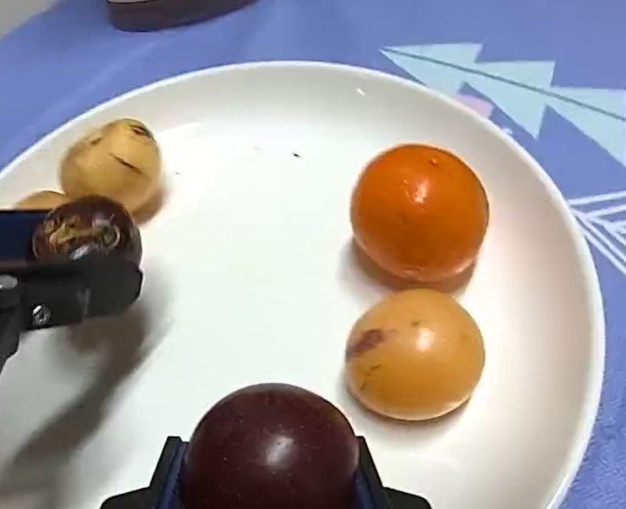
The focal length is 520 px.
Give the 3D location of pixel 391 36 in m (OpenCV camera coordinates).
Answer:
(0.057, -0.154, 0.341)

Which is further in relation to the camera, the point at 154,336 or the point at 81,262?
the point at 154,336

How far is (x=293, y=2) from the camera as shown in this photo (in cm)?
40.2

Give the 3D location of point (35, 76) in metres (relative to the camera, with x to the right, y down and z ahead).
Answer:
(-0.230, -0.160, 0.379)

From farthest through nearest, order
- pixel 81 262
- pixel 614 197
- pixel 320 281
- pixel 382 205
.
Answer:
pixel 614 197 → pixel 320 281 → pixel 382 205 → pixel 81 262

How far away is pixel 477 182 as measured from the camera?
0.167 m

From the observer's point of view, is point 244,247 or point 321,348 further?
point 244,247

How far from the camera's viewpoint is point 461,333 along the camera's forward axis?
13.9cm

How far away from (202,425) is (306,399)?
0.022 metres

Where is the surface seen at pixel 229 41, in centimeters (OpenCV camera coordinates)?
(-5.9, -16.0, 36.1)

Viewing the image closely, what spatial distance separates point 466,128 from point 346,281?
8.2cm

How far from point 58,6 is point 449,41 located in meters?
0.431

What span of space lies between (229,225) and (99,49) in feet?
0.940

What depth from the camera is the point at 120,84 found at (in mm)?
335

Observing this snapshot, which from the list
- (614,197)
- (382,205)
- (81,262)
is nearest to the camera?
(81,262)

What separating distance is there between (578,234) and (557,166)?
0.098 metres

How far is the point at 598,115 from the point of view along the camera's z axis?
0.269 meters

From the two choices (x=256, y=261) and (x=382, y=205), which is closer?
(x=382, y=205)

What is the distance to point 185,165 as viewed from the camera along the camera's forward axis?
24.2 centimetres

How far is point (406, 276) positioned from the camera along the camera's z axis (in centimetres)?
17.3

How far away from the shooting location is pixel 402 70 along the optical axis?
1.005 ft

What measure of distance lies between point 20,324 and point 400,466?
0.367ft

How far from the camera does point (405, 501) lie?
8.8 centimetres
